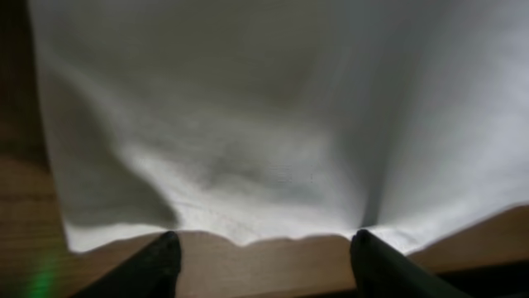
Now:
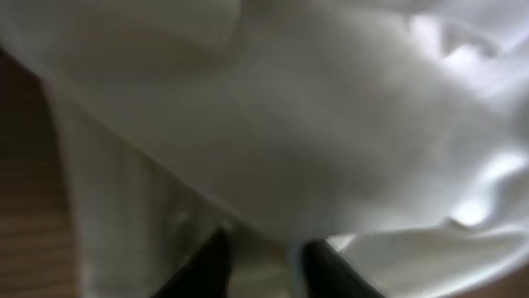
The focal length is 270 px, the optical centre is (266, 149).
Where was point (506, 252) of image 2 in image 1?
out of view
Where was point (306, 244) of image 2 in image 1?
on the gripper
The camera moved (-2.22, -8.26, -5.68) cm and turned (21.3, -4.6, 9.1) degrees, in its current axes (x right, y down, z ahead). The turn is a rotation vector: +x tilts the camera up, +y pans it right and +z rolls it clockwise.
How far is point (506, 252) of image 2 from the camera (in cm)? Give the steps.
In image 1: out of view, so can't triangulate
Estimated depth ~ 13.1 cm
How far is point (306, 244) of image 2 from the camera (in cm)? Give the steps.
In image 1: it moves with the camera, so can't triangulate
Estimated depth ~ 8.2 cm
